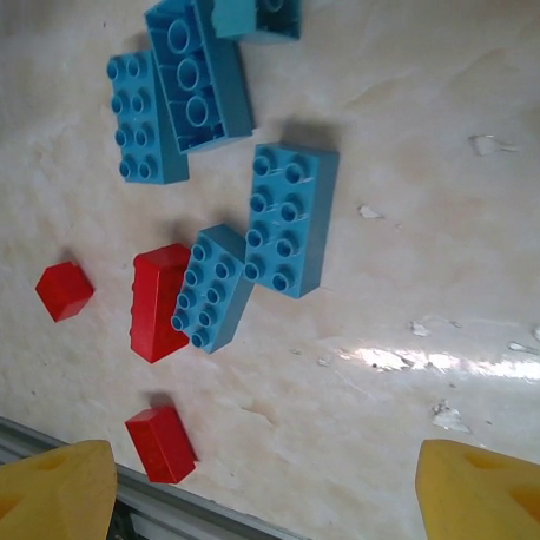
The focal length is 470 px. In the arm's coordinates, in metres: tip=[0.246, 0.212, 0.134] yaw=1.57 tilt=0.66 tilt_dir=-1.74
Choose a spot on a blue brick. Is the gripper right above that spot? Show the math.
Blue brick: pixel (201, 71)
Going straight down, the gripper lands at: (452, 291)
Gap right in the picture ≈ -0.110 m
Gap up in the picture ≈ 0.085 m
Picture right, in the arm's axes = (cos(yaw), sin(yaw)) = (cos(1.57), sin(1.57)) = (0.001, 1.000)
Picture up, in the arm's axes = (-sin(yaw), cos(yaw)) = (-1.000, 0.001)
Move = gap right · picture right + gap up · picture up = -0.110 · (0.001, 1.000) + 0.085 · (-1.000, 0.001) = (-0.085, -0.110) m
Goal = tip + move = (0.246, 0.212) + (-0.085, -0.110) = (0.161, 0.102) m
Distance to move = √((-0.085)² + (-0.110)²) = 0.139 m
Lined up (within 0.02 m)? 0.139 ≥ 0.02, so no
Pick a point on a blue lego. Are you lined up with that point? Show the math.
Blue lego: pixel (151, 158)
Going straight down, the gripper lands at: (452, 291)
Gap right in the picture ≈ -0.150 m
Gap up in the picture ≈ 0.046 m
Picture right, in the arm's axes = (cos(yaw), sin(yaw)) = (cos(1.57), sin(1.57)) = (0.001, 1.000)
Picture up, in the arm's axes = (-sin(yaw), cos(yaw)) = (-1.000, 0.001)
Move = gap right · picture right + gap up · picture up = -0.150 · (0.001, 1.000) + 0.046 · (-1.000, 0.001) = (-0.046, -0.150) m
Goal = tip + move = (0.246, 0.212) + (-0.046, -0.150) = (0.200, 0.062) m
Distance to move = √((-0.046)² + (-0.150)²) = 0.157 m
Lined up (within 0.02 m)? 0.157 ≥ 0.02, so no
